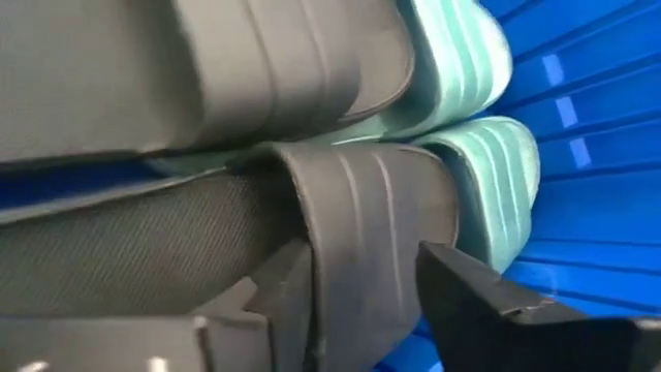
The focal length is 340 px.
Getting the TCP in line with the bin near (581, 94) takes 0.16 m right and 0.04 m up.
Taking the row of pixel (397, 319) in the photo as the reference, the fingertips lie above it.
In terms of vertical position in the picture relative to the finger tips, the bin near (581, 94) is further up.
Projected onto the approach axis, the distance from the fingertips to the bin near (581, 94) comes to 0.14 m.
